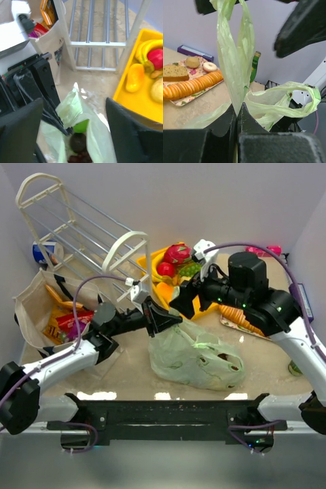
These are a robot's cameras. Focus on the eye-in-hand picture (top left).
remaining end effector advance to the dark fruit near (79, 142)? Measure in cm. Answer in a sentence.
Ignoring sideways offset, the dark fruit near (79, 142) is ahead of the fingertips along the gripper's pointing direction by 4 centimeters.
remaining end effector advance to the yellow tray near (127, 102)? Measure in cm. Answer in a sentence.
Ignoring sideways offset, the yellow tray near (127, 102) is ahead of the fingertips along the gripper's pointing direction by 19 centimeters.
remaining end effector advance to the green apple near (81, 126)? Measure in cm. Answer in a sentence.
Ignoring sideways offset, the green apple near (81, 126) is ahead of the fingertips along the gripper's pointing direction by 7 centimeters.
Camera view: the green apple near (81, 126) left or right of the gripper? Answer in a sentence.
To grasp the green apple near (81, 126), the jaws have to slide right.
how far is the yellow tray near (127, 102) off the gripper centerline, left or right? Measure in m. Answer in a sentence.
The left/right gap between the gripper fingers and the yellow tray near (127, 102) measures 0.20 meters to the right.
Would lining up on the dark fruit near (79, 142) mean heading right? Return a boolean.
True
